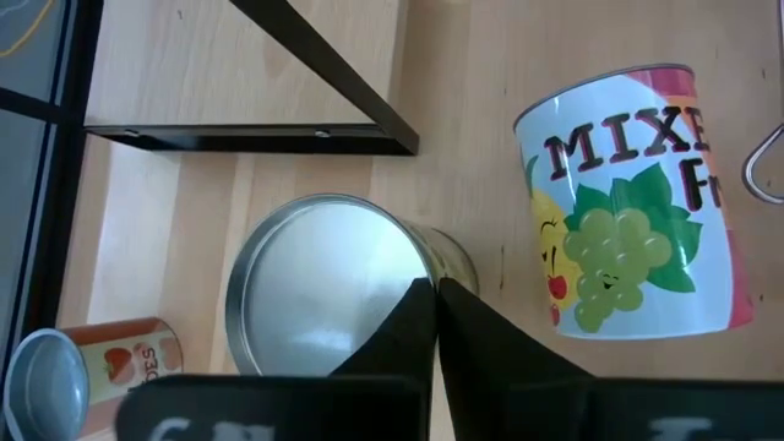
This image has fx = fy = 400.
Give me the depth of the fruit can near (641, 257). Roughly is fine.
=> 122 mm
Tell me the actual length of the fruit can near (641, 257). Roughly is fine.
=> 85 mm
